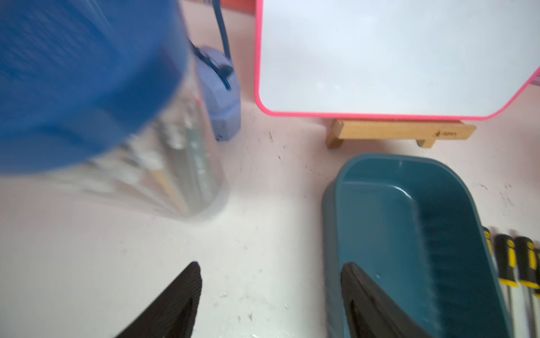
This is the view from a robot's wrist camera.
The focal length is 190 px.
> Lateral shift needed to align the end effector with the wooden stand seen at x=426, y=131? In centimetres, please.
19.6 centimeters right
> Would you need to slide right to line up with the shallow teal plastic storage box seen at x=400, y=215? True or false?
True
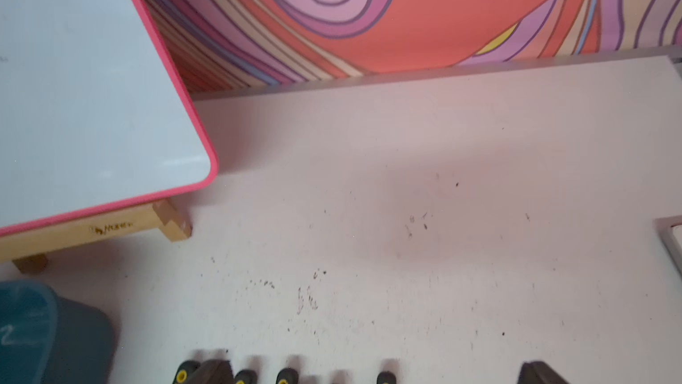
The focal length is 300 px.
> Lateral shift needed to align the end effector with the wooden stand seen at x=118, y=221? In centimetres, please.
23.4 centimeters left
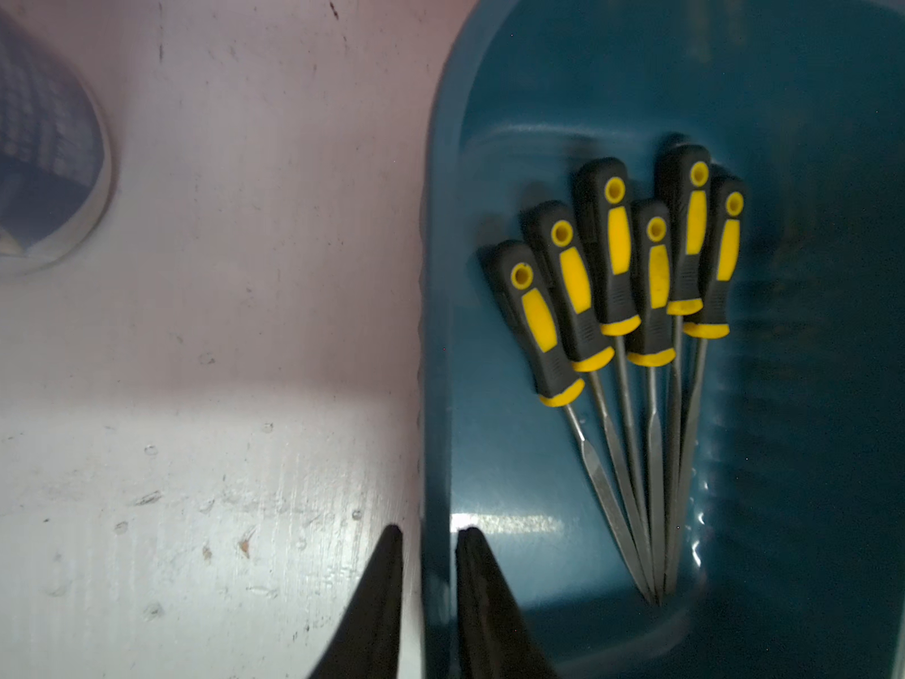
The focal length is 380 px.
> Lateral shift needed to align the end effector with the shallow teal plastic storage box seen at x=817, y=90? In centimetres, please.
12.1 centimeters right
